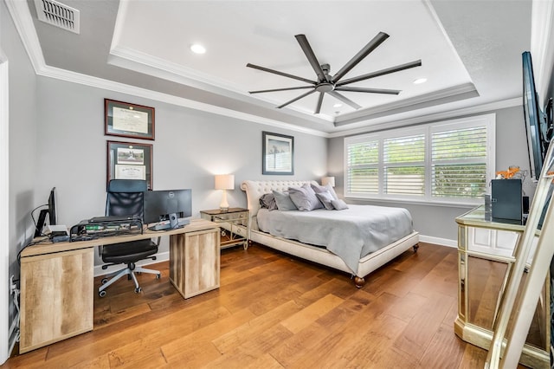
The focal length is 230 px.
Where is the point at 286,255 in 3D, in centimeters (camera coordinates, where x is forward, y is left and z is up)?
(363, -16, -113)

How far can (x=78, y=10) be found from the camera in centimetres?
173

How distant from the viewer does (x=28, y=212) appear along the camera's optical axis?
2178mm

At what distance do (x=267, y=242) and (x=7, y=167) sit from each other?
9.73ft

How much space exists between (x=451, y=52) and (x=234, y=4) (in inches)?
95.8

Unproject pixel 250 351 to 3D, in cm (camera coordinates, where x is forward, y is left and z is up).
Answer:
(158, 19, -117)

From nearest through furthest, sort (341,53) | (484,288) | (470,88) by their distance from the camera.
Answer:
(484,288) < (341,53) < (470,88)

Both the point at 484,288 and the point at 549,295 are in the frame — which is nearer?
the point at 549,295

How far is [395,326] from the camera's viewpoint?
1.85 m

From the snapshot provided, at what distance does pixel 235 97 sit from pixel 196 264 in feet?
8.16

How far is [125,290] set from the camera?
244cm

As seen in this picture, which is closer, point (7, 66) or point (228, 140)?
point (7, 66)

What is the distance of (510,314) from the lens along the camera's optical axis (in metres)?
1.32

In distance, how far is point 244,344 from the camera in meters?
1.65

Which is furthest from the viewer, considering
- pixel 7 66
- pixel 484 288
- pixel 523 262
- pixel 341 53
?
pixel 341 53

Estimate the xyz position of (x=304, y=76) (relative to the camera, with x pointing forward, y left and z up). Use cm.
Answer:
(314, -38, 150)

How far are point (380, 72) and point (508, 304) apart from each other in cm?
205

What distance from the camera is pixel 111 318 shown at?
1961mm

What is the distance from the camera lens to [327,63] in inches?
111

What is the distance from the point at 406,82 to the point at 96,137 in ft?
14.1

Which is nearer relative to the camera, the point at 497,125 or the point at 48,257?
the point at 48,257

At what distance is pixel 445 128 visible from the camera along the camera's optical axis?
4.12 m

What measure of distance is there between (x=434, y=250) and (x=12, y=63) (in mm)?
5503
